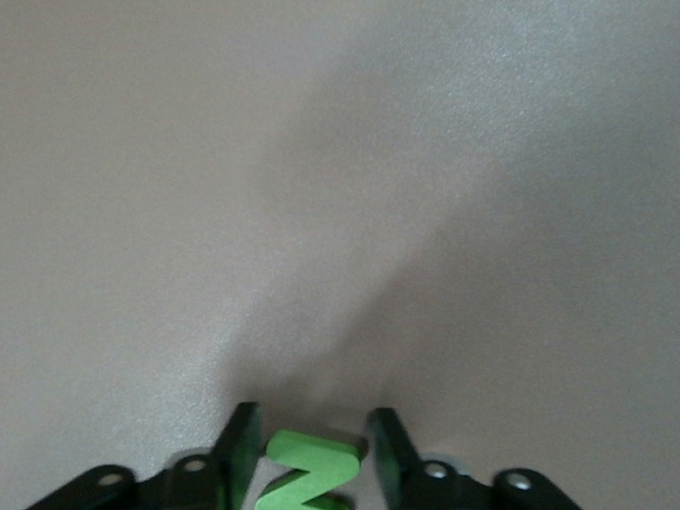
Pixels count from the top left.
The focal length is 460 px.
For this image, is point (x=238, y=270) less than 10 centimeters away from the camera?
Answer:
no
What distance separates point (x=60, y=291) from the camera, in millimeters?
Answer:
around 161 millimeters
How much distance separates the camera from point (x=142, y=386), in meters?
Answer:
around 0.159 meters
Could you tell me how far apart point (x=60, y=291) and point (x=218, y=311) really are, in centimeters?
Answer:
around 5.8 centimeters
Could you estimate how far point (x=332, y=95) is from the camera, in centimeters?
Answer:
around 15.6 centimeters
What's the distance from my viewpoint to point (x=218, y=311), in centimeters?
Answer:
around 15.7 centimeters
